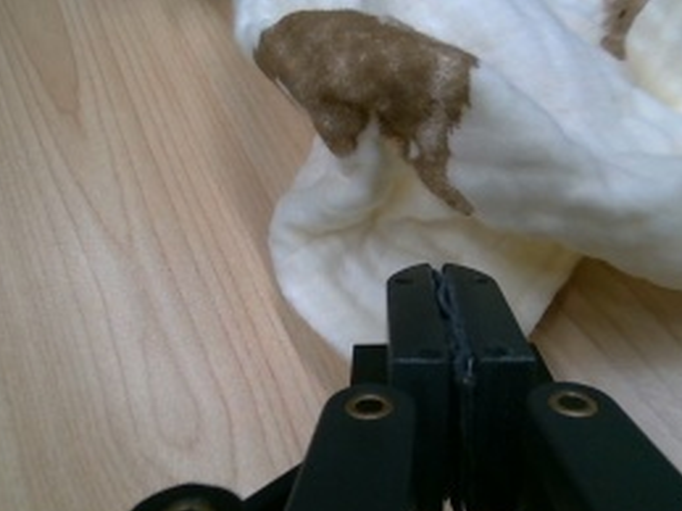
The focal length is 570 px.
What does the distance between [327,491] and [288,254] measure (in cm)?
7.8

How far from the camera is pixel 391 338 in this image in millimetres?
79

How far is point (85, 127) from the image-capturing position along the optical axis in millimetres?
170

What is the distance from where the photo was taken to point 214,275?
0.142 metres

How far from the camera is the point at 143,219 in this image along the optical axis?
0.500 feet

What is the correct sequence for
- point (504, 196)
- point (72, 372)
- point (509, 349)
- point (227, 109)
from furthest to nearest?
point (227, 109) → point (72, 372) → point (504, 196) → point (509, 349)

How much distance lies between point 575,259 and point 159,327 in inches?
3.84

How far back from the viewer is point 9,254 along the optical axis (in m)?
0.154

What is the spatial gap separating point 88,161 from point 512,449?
139mm

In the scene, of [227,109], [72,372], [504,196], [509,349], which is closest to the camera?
[509,349]

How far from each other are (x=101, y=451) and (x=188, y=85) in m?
0.103

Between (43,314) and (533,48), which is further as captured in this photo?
(43,314)

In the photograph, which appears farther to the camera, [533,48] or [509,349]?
[533,48]

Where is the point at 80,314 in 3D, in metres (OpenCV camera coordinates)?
(-0.062, 0.014, 0.142)

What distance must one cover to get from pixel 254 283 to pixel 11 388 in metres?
0.060

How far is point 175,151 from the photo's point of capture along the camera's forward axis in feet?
0.529

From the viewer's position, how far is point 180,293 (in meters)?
0.141

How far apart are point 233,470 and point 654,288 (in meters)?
0.102

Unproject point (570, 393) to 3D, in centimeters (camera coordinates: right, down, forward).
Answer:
(2.8, 1.7, 6.8)

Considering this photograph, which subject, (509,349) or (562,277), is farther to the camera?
(562,277)

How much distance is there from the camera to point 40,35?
19.1 cm

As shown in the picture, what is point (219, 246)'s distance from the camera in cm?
14.6

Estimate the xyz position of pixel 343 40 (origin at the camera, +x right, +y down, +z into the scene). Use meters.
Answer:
(0.001, -0.034, 0.092)
